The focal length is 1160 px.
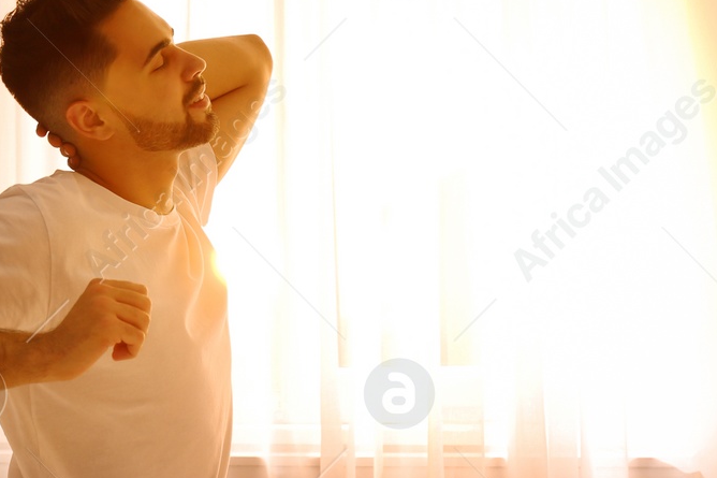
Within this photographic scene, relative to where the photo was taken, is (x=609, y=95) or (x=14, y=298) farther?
(x=609, y=95)

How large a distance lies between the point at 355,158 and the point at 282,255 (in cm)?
29

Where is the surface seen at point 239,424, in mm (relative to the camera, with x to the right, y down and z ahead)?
(-288, 445, 2806)

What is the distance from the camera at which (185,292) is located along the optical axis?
5.23ft

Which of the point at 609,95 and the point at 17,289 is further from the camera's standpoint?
the point at 609,95

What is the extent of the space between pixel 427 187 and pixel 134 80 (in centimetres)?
125

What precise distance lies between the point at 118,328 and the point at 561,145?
5.72 ft

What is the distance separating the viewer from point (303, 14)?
111 inches

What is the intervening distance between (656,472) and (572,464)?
20 cm

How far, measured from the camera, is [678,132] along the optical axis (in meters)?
2.86

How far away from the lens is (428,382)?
2.76m

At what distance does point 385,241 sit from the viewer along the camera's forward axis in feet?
9.16

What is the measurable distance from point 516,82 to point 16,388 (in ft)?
5.67

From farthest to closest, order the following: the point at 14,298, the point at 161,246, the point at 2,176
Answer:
the point at 2,176 → the point at 161,246 → the point at 14,298

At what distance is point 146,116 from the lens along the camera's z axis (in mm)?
1657

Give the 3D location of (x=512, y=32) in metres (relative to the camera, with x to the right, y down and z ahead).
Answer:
(0.36, -0.49, 2.84)

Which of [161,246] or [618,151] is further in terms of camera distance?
[618,151]

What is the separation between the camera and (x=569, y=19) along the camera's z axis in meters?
2.84

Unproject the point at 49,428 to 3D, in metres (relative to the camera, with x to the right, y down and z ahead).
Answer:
(-0.38, 0.24, 1.43)

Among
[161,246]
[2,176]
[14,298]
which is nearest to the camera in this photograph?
[14,298]

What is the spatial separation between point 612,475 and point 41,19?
1738 millimetres

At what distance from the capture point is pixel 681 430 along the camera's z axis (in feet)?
9.29

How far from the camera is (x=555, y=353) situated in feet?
9.04
